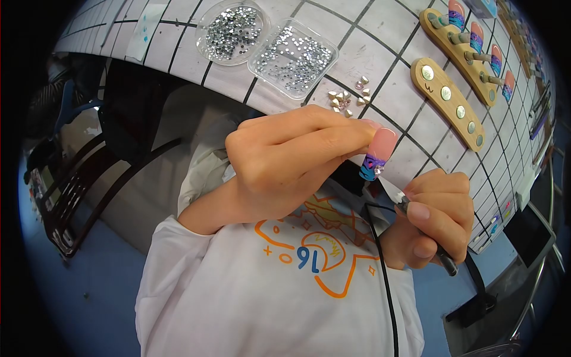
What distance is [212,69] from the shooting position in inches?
4.00

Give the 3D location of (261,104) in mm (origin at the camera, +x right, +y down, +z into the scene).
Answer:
(-27, -56, 117)

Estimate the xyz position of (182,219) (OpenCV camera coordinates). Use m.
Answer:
(-0.177, 0.052, 0.231)

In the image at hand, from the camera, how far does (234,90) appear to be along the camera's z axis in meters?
0.111

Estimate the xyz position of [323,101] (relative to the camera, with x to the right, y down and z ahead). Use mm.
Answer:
(16, -57, 115)

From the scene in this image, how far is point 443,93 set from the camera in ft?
0.308

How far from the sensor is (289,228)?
22.8 centimetres

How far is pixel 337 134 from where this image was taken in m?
0.083

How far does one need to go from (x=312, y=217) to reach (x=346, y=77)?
0.203 meters

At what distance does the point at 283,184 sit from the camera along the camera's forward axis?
0.085 meters

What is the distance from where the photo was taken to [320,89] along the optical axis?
11.1cm

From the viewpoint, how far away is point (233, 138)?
8.7cm

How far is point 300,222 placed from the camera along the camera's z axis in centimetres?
25.0
